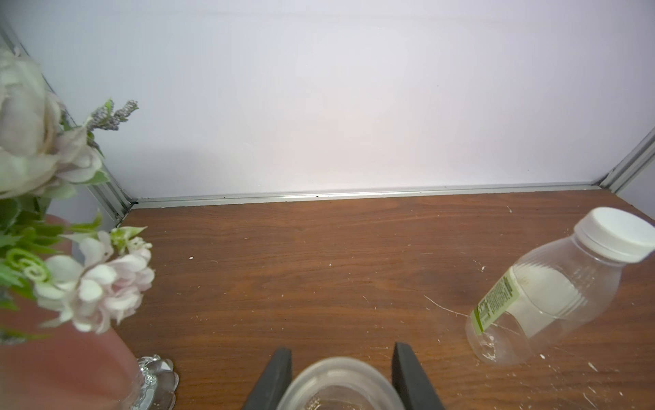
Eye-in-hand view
The camera is separated from the surface at 261,95 by 395 millimetres.
The depth of the surface at 124,191 is 480 millimetres.
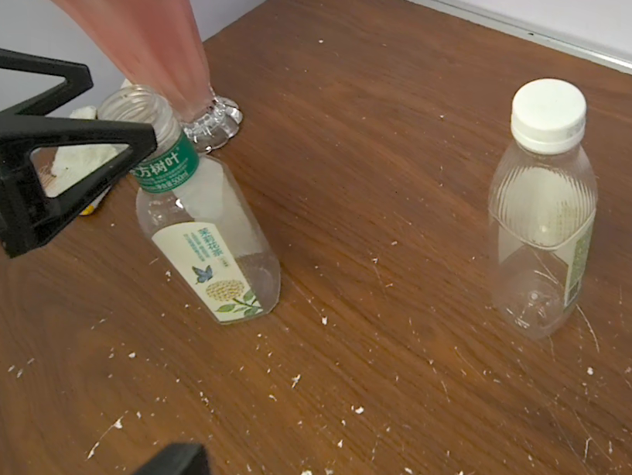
The camera is separated from the surface at 57,438 by 475 millimetres.
The depth of the surface at 206,301 is 447 millimetres.
